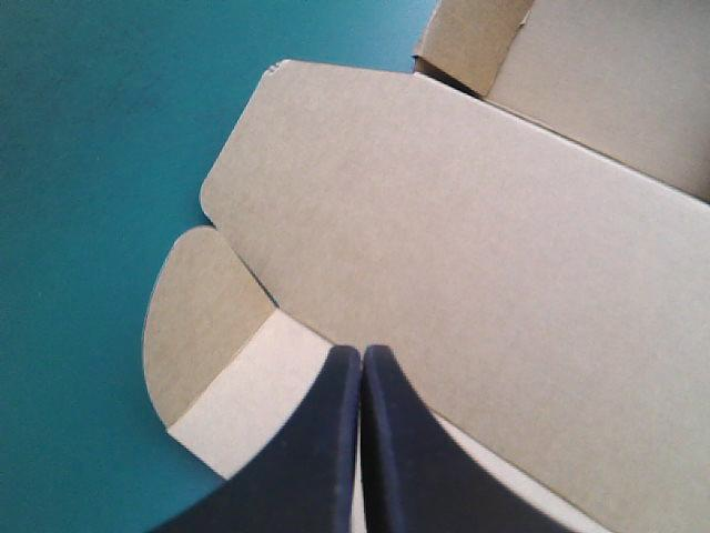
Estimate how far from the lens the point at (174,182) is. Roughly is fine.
approximately 42 cm
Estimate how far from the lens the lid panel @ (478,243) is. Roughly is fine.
approximately 35 cm
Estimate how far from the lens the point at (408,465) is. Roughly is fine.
approximately 7 cm
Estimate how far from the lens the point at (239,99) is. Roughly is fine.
approximately 45 cm
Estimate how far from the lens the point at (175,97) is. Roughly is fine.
approximately 46 cm
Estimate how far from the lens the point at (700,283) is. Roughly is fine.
approximately 32 cm
